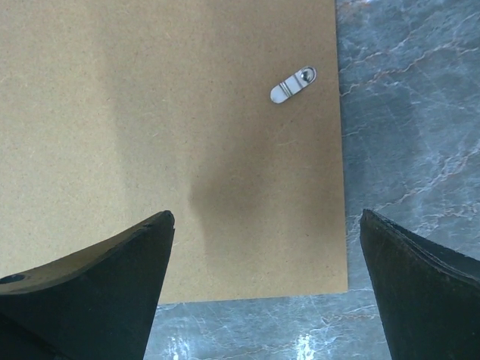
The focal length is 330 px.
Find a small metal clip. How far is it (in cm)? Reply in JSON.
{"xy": [303, 76], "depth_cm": 15.1}
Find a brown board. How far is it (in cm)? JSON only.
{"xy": [119, 123], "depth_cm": 16.0}
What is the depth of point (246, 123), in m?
0.16
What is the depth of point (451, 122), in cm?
15.4
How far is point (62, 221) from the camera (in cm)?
17.5
